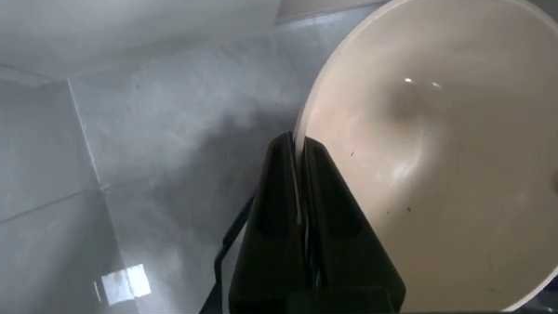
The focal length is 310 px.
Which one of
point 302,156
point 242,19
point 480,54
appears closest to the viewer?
point 302,156

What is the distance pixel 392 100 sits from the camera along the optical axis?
166mm

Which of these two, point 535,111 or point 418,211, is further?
point 418,211

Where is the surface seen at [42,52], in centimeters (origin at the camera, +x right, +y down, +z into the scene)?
(-31.5, -13.9, 39.4)

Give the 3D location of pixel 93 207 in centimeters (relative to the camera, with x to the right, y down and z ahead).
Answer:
(-39.3, 10.7, 62.9)

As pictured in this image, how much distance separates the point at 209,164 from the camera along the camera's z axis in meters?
0.695

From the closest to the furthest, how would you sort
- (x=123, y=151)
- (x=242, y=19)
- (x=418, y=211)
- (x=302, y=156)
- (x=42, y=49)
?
(x=302, y=156)
(x=418, y=211)
(x=42, y=49)
(x=242, y=19)
(x=123, y=151)

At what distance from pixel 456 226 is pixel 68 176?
64.2 centimetres

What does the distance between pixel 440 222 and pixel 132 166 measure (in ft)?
2.161

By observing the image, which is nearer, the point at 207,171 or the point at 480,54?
the point at 480,54

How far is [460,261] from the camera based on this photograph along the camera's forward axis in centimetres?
15.3

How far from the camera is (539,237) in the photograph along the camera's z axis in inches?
5.48

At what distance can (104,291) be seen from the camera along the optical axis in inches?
23.57

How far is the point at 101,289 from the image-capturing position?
590 millimetres

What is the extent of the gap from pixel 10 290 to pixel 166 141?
1.222 feet

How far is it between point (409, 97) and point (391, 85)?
0.014 meters

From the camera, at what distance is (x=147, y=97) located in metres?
0.661

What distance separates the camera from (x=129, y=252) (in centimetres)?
69.8

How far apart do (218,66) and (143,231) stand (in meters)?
0.418

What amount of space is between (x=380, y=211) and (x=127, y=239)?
0.682m

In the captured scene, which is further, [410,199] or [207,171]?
[207,171]

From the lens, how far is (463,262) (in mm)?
152

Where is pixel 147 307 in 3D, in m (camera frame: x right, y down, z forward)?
(-0.320, 0.365, 0.721)
